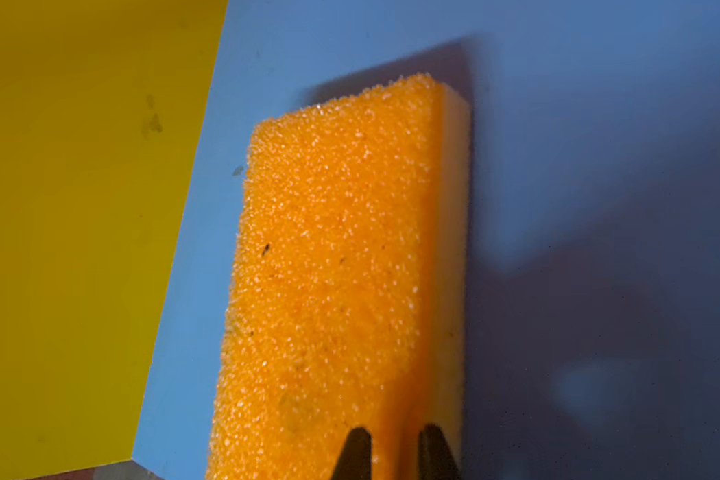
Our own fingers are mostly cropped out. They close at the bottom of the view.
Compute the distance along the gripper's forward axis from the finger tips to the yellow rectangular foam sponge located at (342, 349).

The yellow rectangular foam sponge located at (342, 349): 2.1 centimeters.

